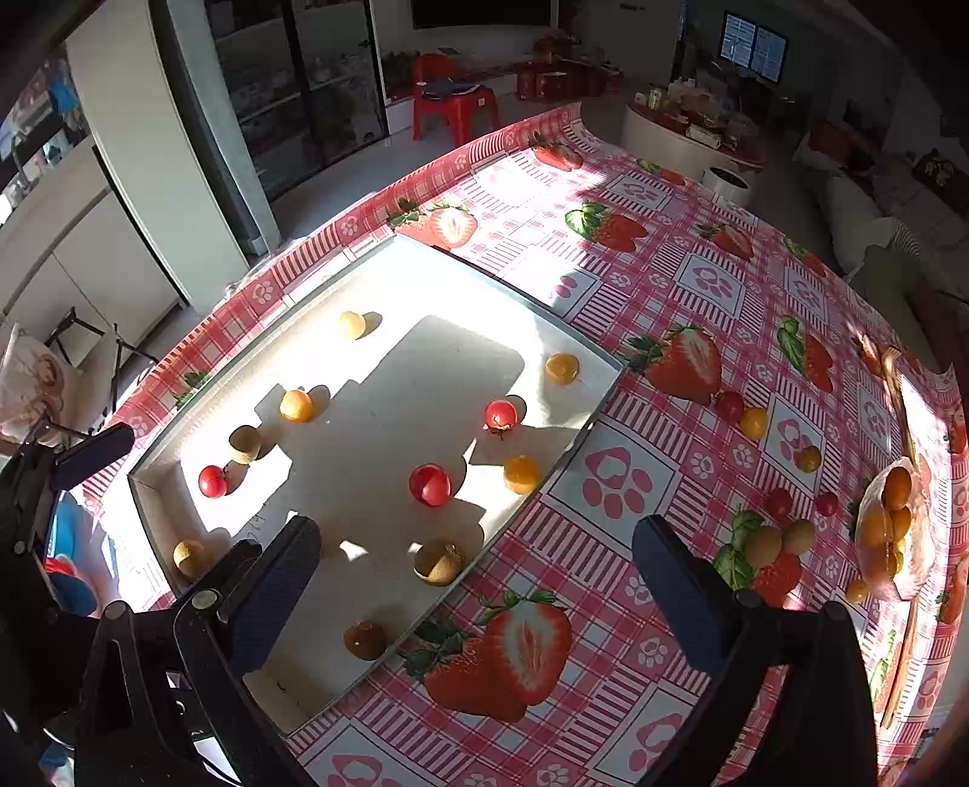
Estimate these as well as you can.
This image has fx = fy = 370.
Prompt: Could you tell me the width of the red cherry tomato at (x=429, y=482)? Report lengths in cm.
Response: Close to 2 centimetres.

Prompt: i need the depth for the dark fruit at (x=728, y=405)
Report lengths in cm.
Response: 22 centimetres, roughly.

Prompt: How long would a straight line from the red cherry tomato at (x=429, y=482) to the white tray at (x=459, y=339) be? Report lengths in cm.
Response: Straight line: 11 centimetres.

